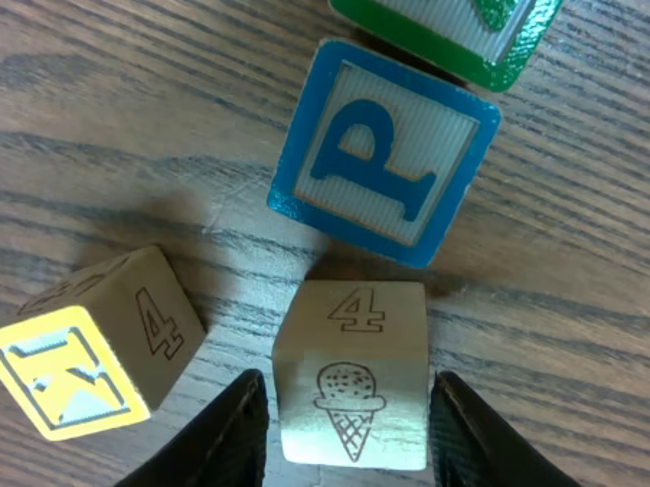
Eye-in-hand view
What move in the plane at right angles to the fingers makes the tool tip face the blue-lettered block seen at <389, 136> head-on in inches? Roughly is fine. right by 0 inches / up by 2 inches
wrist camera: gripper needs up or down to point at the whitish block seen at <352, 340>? up
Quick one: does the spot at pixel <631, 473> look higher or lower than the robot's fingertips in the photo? lower
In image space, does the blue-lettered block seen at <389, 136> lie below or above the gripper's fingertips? above
